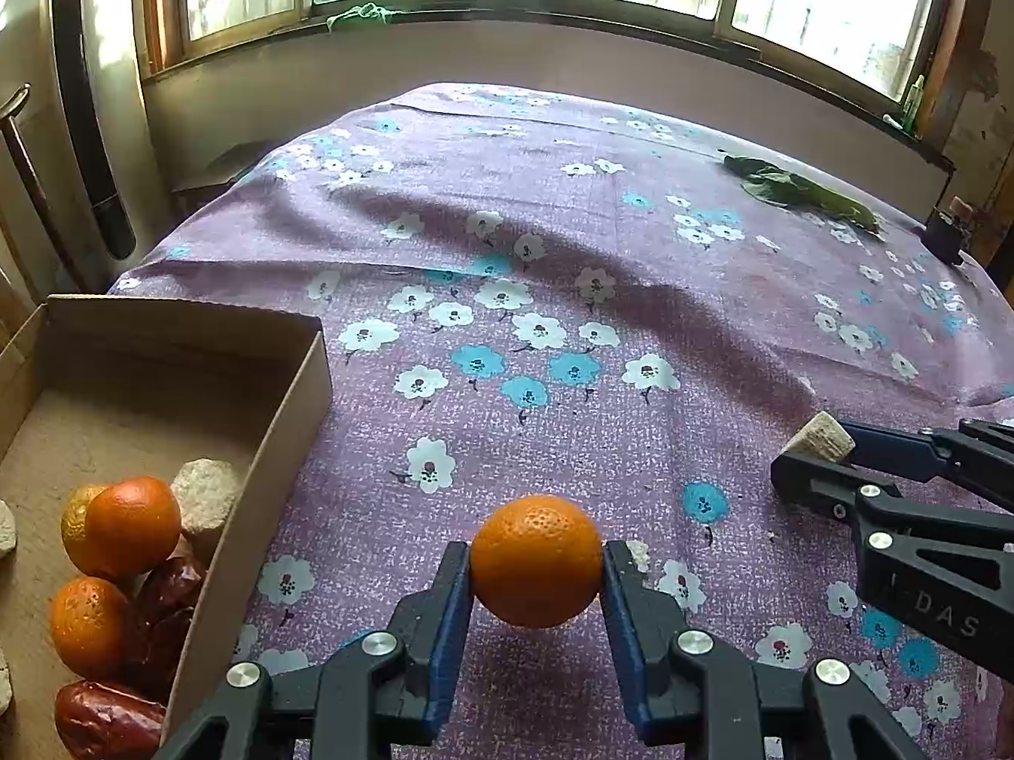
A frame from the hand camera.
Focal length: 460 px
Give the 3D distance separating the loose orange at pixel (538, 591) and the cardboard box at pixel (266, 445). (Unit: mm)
~89 mm.
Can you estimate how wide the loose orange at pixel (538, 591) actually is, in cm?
~3.2 cm.
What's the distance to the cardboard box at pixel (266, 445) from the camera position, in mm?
~120 mm.
